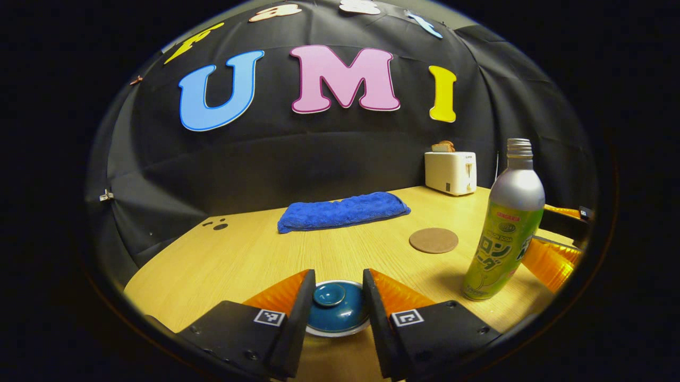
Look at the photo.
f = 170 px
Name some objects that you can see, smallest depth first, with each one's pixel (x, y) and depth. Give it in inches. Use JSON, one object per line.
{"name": "teal lidded bowl", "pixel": [339, 309], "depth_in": 4.1}
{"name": "round cork coaster", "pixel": [433, 240], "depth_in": 10.9}
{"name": "pink letter M", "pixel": [319, 67], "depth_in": 16.0}
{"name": "blue towel", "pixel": [352, 210], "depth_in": 18.6}
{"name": "white toaster", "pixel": [455, 173], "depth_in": 19.4}
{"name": "yellow letter I", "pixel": [442, 110], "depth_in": 21.4}
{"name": "bread slice", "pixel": [443, 146], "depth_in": 21.7}

